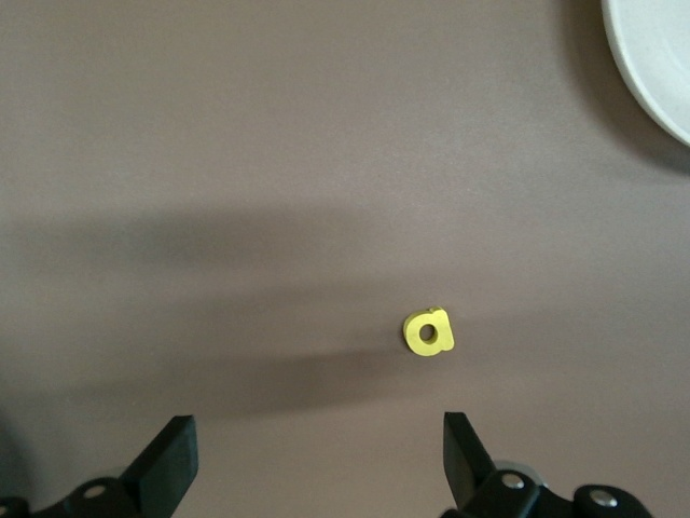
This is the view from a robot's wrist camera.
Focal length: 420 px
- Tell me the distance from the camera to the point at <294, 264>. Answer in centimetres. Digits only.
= 22.6
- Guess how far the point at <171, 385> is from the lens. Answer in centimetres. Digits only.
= 23.4
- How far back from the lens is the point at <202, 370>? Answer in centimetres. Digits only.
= 23.3
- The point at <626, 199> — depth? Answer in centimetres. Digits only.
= 23.1
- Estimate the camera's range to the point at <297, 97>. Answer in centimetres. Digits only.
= 21.2
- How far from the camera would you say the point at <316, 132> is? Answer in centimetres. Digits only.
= 21.6
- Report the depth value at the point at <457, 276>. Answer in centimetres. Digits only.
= 23.3
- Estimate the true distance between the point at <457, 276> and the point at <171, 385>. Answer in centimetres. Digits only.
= 17.1
